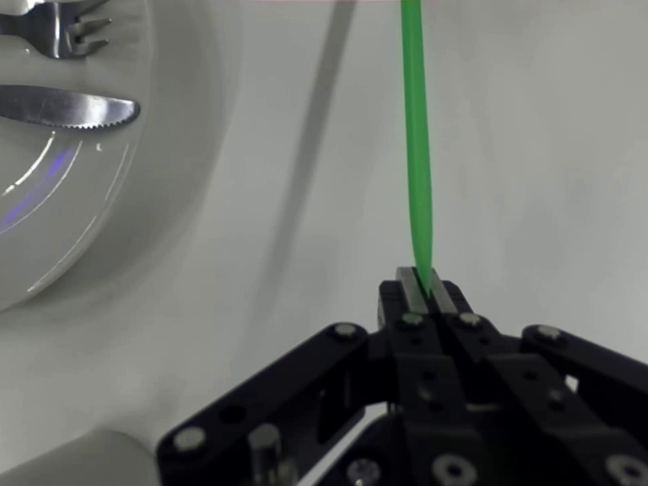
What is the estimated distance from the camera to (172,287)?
22.8cm

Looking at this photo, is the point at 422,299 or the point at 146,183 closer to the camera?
the point at 422,299

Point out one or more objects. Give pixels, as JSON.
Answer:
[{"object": "green straw", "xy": [418, 121]}]

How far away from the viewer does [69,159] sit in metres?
0.22

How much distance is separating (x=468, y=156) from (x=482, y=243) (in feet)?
0.13

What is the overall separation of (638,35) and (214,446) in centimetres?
22.6

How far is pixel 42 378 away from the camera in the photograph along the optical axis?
0.24 metres

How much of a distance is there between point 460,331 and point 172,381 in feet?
0.53

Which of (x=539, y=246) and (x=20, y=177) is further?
(x=20, y=177)

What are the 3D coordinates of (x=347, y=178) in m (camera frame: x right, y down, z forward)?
(0.011, -0.030, 0.214)

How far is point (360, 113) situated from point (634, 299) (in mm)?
145

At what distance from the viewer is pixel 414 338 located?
11.6 cm

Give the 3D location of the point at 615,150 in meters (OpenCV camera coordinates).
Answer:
(0.125, -0.040, 0.199)

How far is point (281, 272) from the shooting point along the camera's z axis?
8.67 inches

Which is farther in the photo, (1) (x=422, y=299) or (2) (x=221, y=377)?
(2) (x=221, y=377)

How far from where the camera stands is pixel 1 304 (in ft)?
0.70

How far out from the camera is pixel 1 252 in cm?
22.0

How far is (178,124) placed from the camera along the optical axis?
22.3 cm
